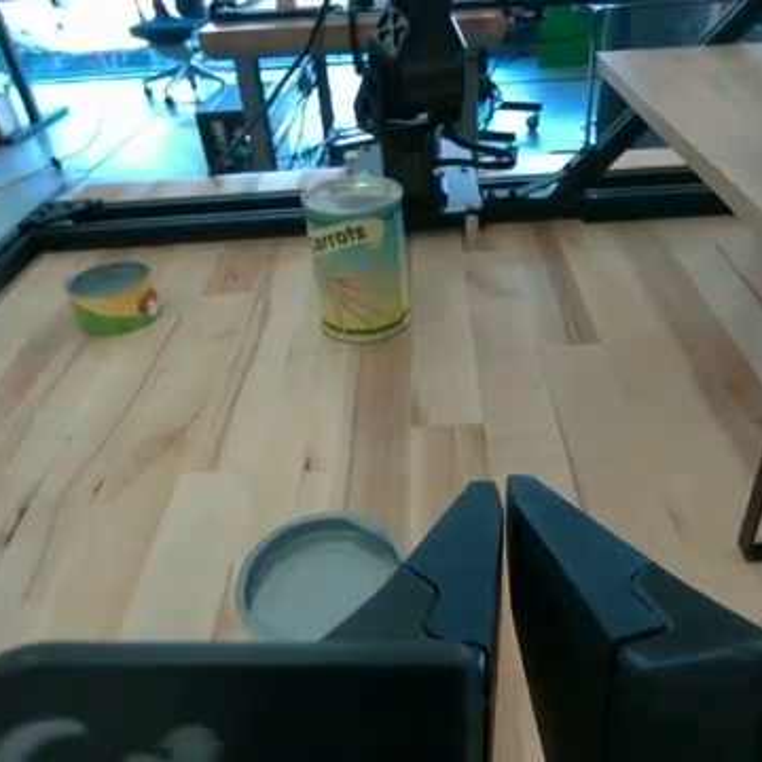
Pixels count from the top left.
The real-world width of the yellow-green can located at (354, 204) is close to 6.3 centimetres.
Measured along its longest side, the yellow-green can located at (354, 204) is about 11.5 centimetres.
